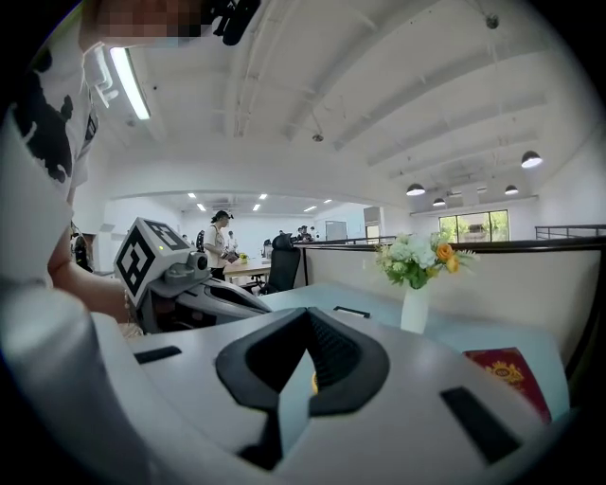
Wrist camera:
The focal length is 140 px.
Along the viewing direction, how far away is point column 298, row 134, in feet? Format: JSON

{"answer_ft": 9.6}

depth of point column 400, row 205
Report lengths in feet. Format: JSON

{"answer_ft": 16.8}

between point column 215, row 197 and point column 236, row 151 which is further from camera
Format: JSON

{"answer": "point column 215, row 197"}

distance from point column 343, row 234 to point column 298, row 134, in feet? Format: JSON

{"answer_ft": 11.6}

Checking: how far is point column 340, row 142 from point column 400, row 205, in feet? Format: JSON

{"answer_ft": 11.6}

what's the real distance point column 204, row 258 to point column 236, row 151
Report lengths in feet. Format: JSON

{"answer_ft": 11.2}

